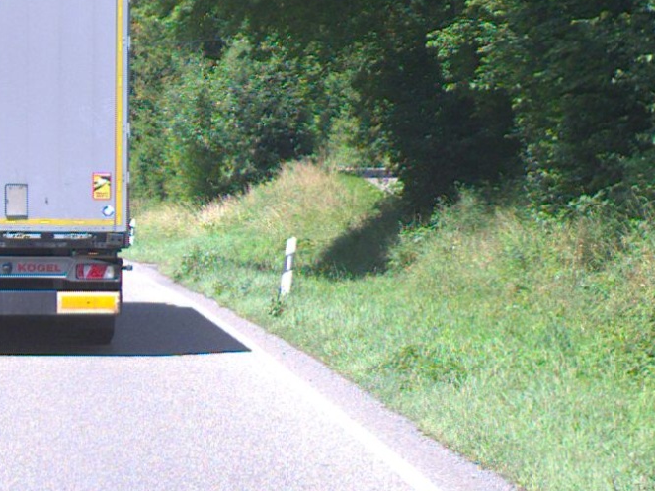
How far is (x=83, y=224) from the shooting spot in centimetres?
3056

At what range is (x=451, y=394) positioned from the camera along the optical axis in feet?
79.5

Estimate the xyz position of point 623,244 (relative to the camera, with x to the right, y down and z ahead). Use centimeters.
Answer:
(338, -1, 3897)

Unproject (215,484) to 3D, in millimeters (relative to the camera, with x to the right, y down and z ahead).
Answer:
(-594, 1263, 18016)

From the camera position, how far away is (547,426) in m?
20.9

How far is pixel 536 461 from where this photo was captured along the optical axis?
60.1 ft

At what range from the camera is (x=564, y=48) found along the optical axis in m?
44.6

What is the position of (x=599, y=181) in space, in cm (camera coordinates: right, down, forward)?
(342, -81, 4308)

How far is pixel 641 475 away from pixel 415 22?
155ft

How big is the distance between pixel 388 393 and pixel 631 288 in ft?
28.3

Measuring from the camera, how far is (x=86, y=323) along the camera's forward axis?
31.5 m

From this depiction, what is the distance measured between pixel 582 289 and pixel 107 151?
32.2 feet

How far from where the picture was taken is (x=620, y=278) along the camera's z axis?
38.4 m

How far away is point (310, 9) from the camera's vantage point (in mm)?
59513

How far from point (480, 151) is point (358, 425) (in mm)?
36049

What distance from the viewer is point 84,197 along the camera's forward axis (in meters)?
30.3

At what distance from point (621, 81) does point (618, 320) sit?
286 inches
